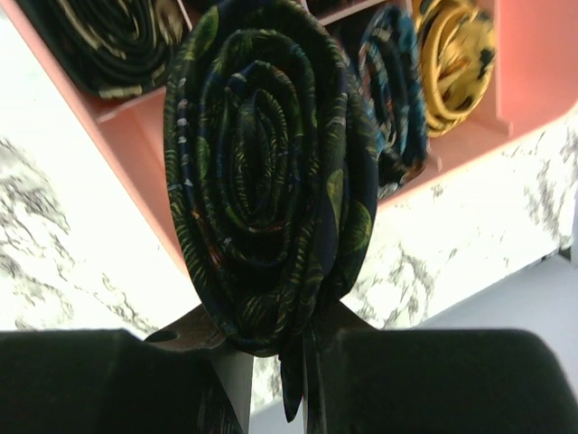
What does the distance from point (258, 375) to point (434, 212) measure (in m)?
0.263

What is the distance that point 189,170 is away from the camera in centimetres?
8.7

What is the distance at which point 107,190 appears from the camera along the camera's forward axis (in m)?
0.258

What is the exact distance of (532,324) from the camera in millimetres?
451

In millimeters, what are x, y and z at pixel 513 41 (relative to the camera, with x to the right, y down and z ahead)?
(163, -131, 258)

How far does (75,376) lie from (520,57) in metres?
0.324

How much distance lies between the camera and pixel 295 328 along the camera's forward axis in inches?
3.26

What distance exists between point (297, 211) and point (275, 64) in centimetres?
4.1

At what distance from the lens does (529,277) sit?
0.501 metres

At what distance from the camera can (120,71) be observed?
0.563ft

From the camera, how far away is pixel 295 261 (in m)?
0.085

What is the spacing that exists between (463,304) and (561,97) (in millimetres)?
298

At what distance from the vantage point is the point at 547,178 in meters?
0.397

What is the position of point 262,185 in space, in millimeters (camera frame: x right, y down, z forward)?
(-8, -9, 98)

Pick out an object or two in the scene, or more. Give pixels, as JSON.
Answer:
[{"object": "rolled tie", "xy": [266, 181]}]

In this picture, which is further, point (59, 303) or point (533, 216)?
point (533, 216)

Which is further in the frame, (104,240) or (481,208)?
(481,208)

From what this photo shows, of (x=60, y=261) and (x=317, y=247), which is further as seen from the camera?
(x=60, y=261)
